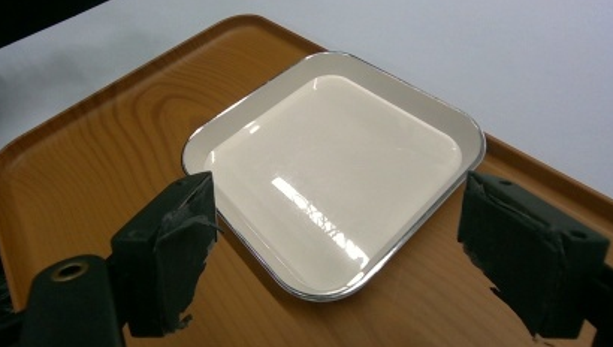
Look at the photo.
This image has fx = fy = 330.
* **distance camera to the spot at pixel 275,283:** 177mm.
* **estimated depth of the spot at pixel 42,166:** 259mm.
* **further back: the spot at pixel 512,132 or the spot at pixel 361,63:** The spot at pixel 361,63.
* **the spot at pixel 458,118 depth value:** 206mm.
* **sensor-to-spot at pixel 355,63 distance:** 251mm.
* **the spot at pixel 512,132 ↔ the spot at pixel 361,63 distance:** 116mm.
